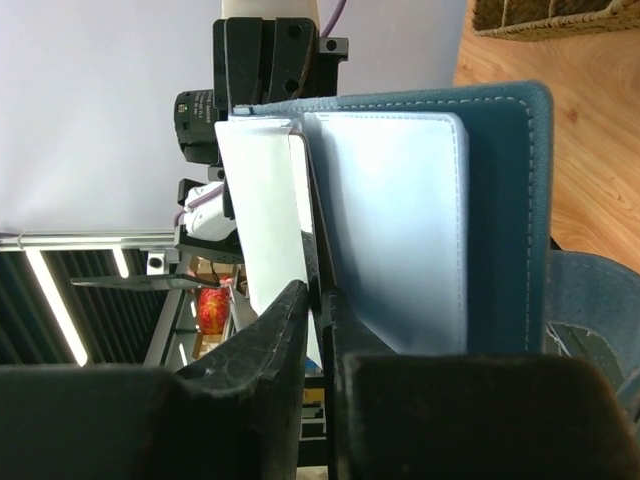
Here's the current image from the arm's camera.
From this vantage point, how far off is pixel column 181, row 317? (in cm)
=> 517.1 cm
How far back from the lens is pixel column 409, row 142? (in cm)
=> 10.1 cm
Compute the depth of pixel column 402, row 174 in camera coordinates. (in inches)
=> 4.1 in
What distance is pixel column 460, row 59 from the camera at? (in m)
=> 0.673 m
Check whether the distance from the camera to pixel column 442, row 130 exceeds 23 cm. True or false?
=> false
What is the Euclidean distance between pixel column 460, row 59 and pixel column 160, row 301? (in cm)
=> 501.0 cm
